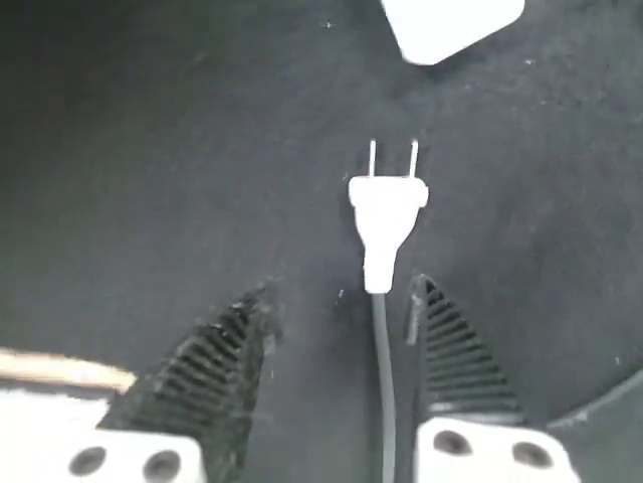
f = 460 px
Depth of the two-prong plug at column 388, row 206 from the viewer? 14.6 cm or so.
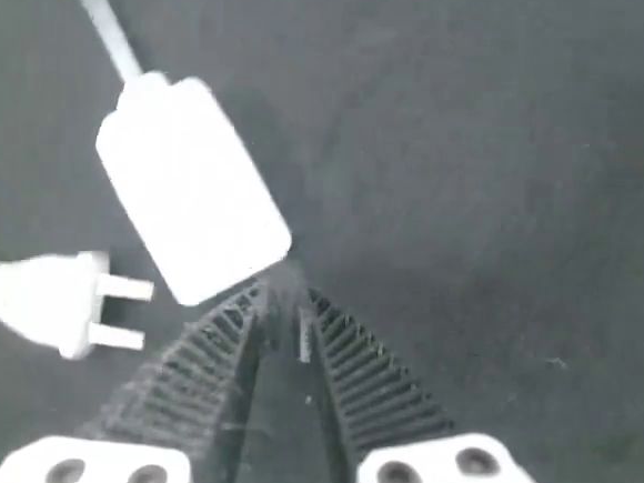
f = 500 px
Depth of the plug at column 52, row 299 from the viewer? 12.8 cm or so.
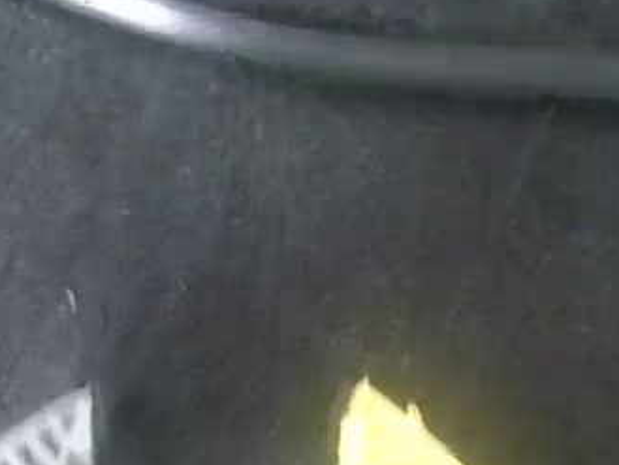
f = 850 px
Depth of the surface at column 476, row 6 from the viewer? 12.1 cm or so.
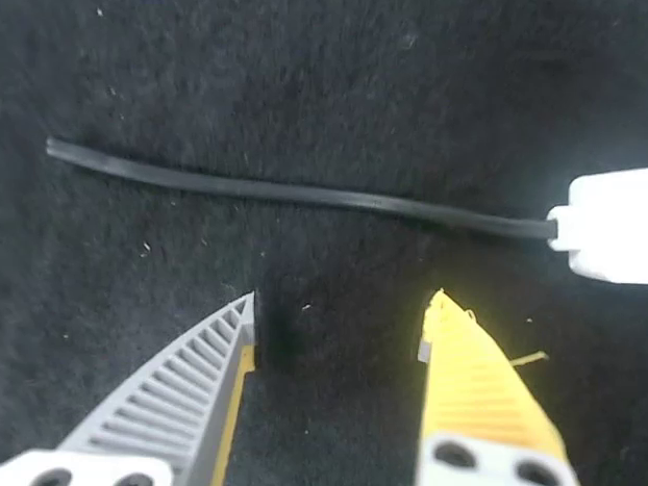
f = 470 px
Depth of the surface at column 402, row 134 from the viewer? 13.0 cm or so.
